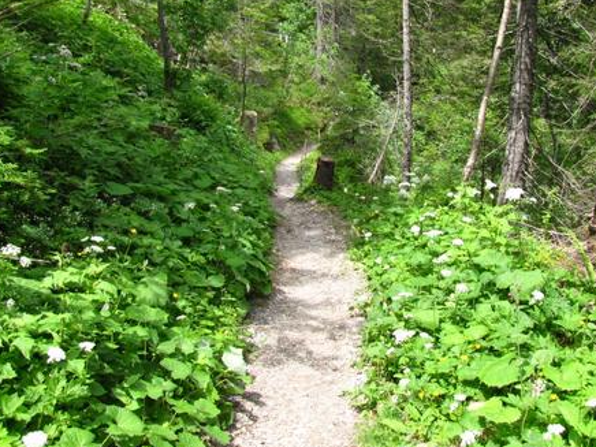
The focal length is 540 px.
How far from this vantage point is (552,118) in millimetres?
14047

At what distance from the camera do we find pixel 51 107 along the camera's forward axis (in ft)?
21.6

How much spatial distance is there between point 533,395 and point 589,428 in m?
0.49

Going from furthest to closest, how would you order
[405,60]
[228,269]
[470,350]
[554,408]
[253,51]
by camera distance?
[253,51], [405,60], [228,269], [470,350], [554,408]

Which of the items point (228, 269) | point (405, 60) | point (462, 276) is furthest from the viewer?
point (405, 60)

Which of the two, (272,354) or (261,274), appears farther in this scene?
(261,274)

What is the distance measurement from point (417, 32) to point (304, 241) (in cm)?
646

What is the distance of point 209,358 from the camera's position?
516cm

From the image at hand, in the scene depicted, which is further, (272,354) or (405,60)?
(405,60)

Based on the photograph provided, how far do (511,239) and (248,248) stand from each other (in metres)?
3.55

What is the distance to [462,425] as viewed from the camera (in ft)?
13.9

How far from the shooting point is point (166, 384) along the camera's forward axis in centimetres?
452

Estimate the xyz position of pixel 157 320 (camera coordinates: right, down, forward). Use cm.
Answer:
(-124, 85, 498)

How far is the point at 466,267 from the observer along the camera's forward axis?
20.0 feet

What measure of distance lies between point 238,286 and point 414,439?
3.20 m

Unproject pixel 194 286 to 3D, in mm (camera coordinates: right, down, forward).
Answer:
(-1179, 714, 6387)

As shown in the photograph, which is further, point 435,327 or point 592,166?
point 592,166

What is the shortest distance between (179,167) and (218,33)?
8.33 meters

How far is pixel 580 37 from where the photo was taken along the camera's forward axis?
498 inches

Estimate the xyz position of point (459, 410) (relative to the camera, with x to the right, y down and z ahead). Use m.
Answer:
(1.32, 1.51, 4.42)

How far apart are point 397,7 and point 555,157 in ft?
17.3

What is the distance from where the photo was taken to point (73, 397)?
3804 millimetres

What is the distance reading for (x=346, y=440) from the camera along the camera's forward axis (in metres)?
4.89
